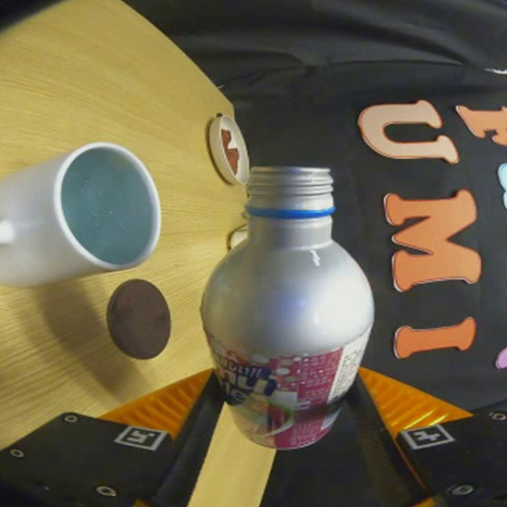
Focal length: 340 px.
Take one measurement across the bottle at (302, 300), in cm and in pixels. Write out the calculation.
Actual span ≈ 5.8 cm
Edges: (204, 329), (368, 282)
Apparent span = √((368 - 204)² + (329 - 282)²) = 171 px
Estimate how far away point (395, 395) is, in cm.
11.7
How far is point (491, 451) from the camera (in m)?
0.06
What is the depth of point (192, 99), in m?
0.43
